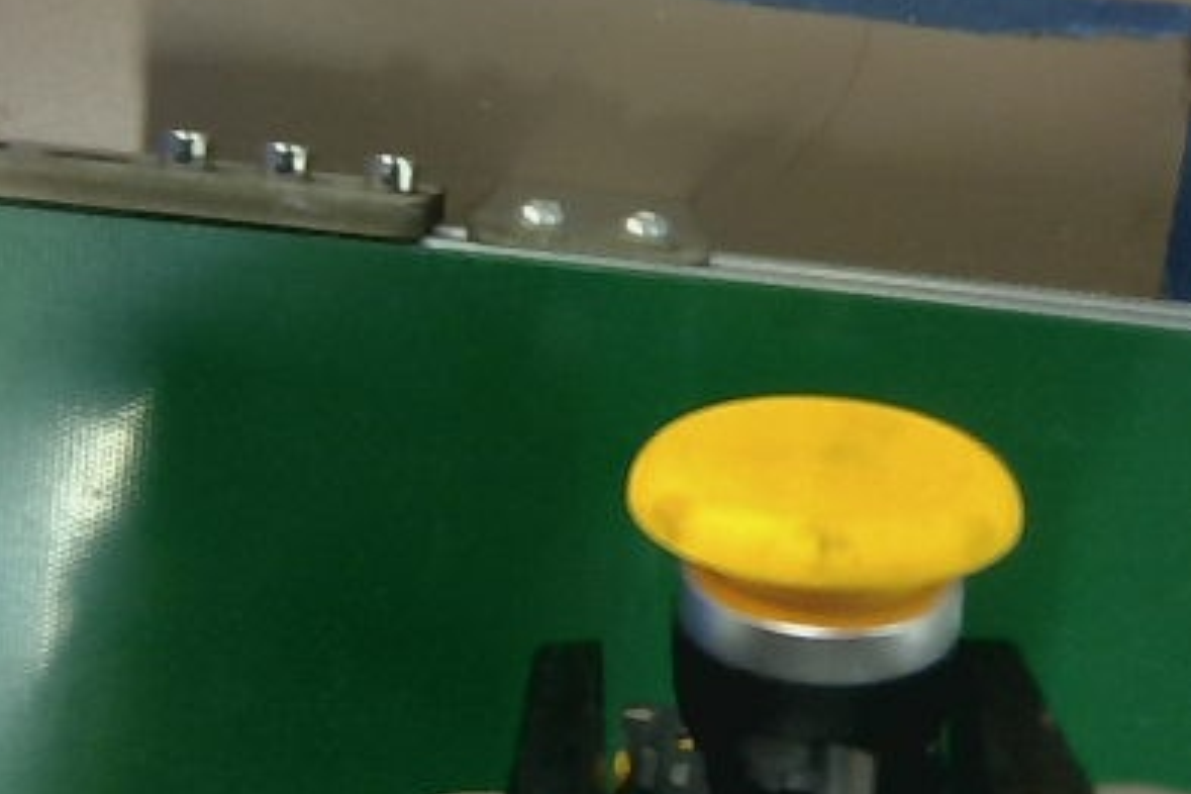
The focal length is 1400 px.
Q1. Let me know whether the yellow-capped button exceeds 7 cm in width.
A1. No.

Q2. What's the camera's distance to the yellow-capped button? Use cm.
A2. 13.9 cm.

